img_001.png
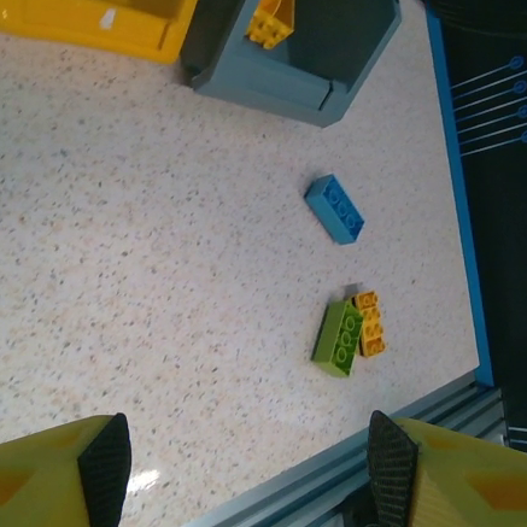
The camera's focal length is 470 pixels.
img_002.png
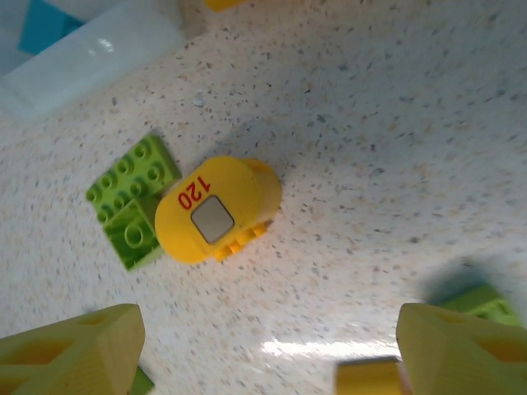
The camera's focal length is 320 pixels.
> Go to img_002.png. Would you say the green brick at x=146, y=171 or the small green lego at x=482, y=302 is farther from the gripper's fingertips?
the green brick
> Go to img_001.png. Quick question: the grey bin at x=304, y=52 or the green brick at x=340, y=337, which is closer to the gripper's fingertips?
the green brick
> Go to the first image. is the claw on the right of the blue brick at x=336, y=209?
no
